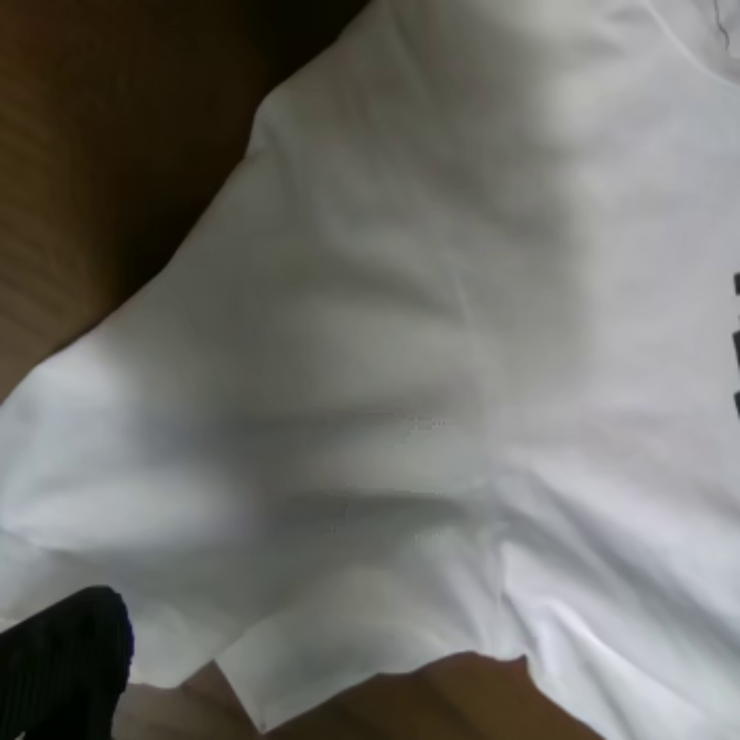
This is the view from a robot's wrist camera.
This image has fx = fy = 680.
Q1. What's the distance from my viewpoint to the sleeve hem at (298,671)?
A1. Roughly 23.0 centimeters from the viewpoint.

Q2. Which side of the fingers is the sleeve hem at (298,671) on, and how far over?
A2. Something like 5.1 centimeters left.

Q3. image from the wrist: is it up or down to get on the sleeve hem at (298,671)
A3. In the picture, down.

